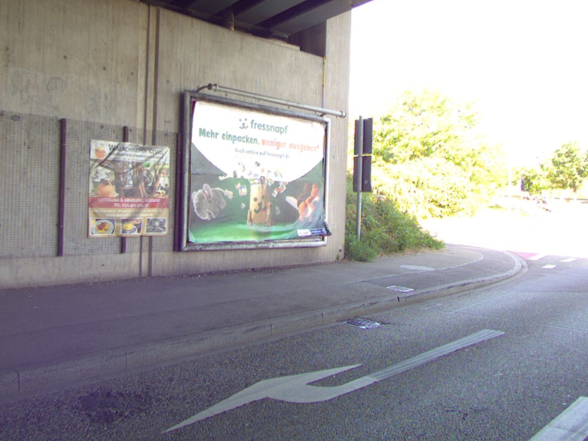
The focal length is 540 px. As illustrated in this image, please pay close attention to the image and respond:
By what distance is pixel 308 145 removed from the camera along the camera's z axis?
11494 millimetres

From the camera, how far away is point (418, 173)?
50386mm

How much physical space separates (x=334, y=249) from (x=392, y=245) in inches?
120

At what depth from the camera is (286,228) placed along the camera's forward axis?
11073mm

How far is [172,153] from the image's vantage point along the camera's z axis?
361 inches

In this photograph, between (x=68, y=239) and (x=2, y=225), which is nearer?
(x=2, y=225)

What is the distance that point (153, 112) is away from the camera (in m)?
8.89

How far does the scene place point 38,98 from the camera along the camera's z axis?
293 inches

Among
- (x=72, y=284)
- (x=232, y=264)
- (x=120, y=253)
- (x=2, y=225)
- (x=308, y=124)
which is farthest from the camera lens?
(x=308, y=124)

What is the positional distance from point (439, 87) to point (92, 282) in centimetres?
5996

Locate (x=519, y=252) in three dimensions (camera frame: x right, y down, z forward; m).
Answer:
(7.52, 1.01, 19.04)

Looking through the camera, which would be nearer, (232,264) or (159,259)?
(159,259)

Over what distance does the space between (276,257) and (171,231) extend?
8.68ft

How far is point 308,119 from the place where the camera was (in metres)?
11.4

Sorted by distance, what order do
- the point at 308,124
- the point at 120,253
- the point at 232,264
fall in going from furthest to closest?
1. the point at 308,124
2. the point at 232,264
3. the point at 120,253

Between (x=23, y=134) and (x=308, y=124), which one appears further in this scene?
(x=308, y=124)

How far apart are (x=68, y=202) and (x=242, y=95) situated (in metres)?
3.99

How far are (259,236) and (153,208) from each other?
2.44 meters

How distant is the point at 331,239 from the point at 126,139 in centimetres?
551

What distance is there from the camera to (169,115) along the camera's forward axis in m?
9.09

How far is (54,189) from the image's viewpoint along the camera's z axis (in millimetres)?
7668

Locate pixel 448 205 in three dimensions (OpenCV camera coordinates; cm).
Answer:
(1409, -141, 5128)

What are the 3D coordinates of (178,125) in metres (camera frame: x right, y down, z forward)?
(-2.03, -1.60, 9.22)
